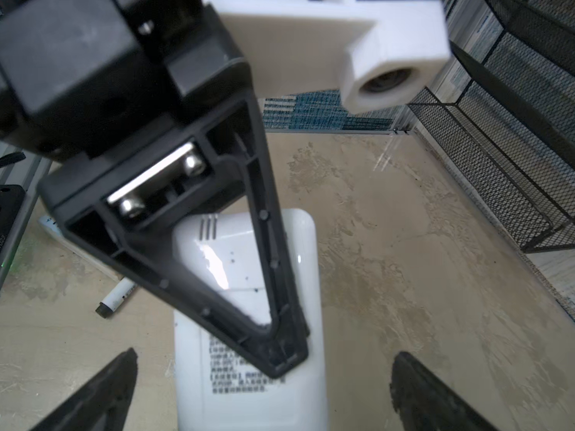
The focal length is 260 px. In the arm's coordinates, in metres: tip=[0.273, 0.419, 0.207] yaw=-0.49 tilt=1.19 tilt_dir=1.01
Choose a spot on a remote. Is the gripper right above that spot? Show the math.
Remote: at (247, 411)
Spot straight below the gripper: (261, 371)
Error right in the picture ≈ -0.005 m
Error up in the picture ≈ -0.012 m
Picture right, in the arm's axes = (cos(yaw), sin(yaw)) = (cos(-0.49), sin(-0.49)) = (0.882, -0.471)
Picture up, in the arm's axes = (-sin(yaw), cos(yaw)) = (0.471, 0.882)
Move = error right × picture right + error up × picture up = -0.005 × (0.882, -0.471) + (-0.012) × (0.471, 0.882) = (-0.010, -0.008) m
Target = tip + move = (0.273, 0.419) + (-0.010, -0.008) = (0.263, 0.411) m
Distance to move = √((-0.010)² + (-0.008)²) = 0.013 m
Lined up (within 0.02 m)? 0.013 < 0.02, so yes
